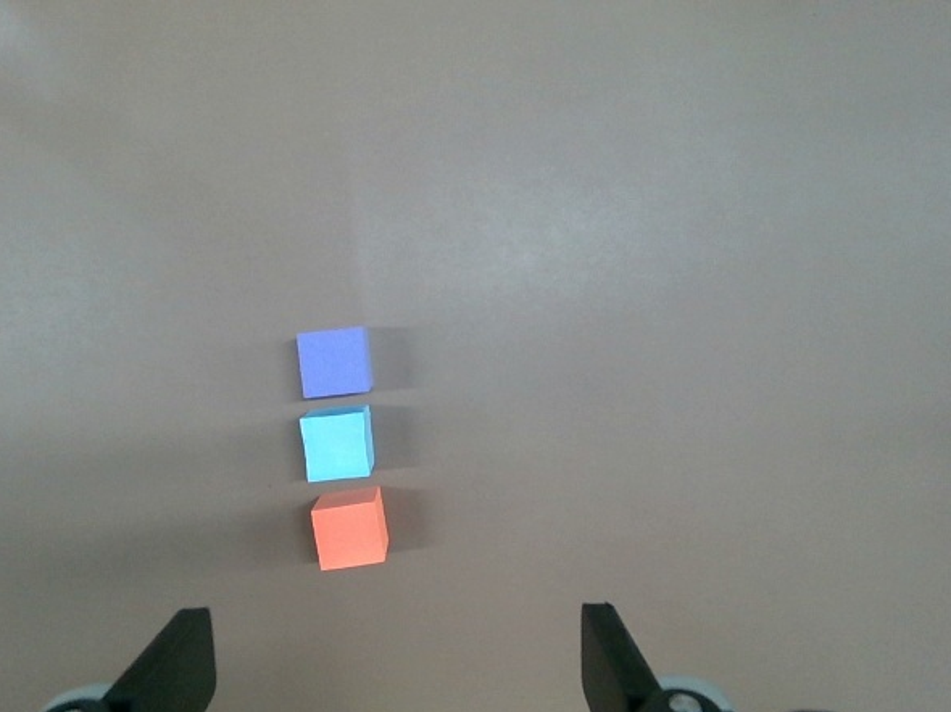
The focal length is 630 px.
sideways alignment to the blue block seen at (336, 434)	3.3 in left
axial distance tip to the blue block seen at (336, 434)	17.0 in
